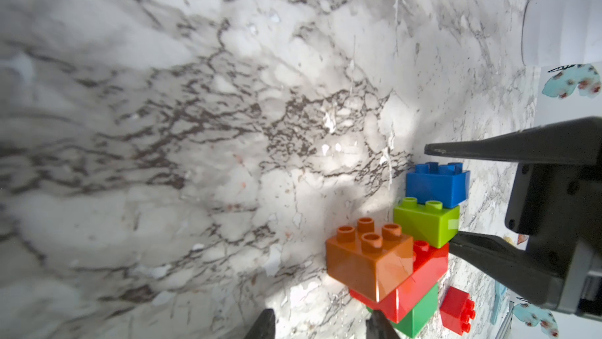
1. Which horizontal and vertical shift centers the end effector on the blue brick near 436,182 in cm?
right 8 centimeters and up 3 centimeters
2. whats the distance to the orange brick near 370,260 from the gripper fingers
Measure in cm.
around 3 centimeters
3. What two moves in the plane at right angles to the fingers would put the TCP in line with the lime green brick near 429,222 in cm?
right 7 centimeters and up 1 centimeter
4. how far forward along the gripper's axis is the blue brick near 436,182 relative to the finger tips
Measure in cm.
around 7 centimeters
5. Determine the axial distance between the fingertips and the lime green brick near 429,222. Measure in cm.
around 5 centimeters
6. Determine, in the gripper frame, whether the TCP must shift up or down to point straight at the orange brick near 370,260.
up
